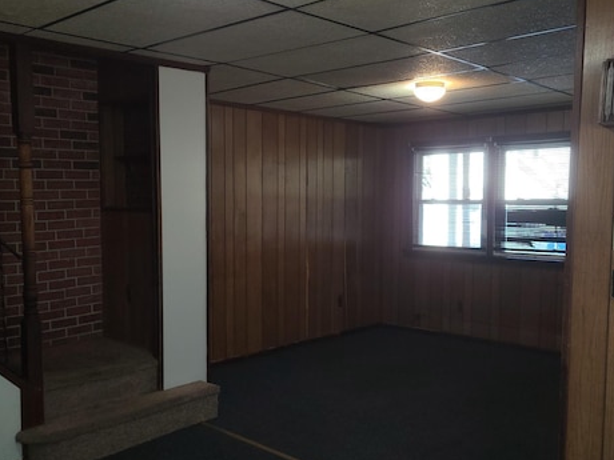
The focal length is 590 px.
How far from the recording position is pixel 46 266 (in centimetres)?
381

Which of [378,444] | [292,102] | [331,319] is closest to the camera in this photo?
[378,444]

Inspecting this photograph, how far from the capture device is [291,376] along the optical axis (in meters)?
4.85

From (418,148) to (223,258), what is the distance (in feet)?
8.64

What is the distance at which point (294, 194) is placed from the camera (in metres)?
5.75

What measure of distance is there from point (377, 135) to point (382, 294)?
1803 mm

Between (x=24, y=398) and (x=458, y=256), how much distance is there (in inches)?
174

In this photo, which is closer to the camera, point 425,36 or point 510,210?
point 425,36

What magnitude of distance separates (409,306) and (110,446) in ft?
13.3

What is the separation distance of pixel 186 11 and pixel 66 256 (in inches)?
79.3

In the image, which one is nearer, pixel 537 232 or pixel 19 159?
pixel 19 159

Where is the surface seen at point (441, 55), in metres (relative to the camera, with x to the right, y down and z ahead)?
(0.78, -1.01, 3.49)

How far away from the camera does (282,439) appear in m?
3.57

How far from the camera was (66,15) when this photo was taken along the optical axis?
2.76m

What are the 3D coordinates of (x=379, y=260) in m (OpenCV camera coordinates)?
(0.83, 0.35, 6.73)

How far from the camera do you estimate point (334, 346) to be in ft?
19.2

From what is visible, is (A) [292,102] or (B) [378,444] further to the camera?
(A) [292,102]

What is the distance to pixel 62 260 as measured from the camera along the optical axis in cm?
390

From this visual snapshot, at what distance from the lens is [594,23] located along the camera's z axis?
2.13 m

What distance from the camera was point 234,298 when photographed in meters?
5.22

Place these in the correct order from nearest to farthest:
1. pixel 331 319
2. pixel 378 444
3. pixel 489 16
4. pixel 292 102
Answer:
pixel 489 16 → pixel 378 444 → pixel 292 102 → pixel 331 319

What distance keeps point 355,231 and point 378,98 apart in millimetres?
1854

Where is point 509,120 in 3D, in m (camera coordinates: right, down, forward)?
(1.95, -1.05, 5.80)
